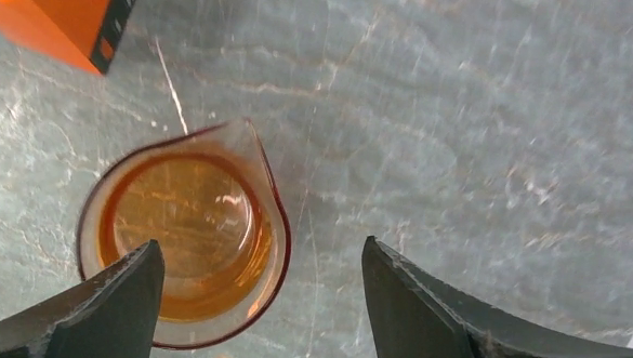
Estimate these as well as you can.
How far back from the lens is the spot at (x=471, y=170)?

Depth: 0.329 m.

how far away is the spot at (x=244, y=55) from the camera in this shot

0.285 m.

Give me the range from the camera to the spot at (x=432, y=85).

The camera is 0.319 m from the spot at (x=432, y=85).

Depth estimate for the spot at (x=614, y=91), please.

The depth is 0.359 m.

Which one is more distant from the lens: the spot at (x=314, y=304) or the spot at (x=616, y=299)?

The spot at (x=616, y=299) is the more distant one.

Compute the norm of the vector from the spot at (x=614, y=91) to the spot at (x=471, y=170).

That's roughly 0.126 m.

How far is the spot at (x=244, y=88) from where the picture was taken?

Maybe 0.285 m.

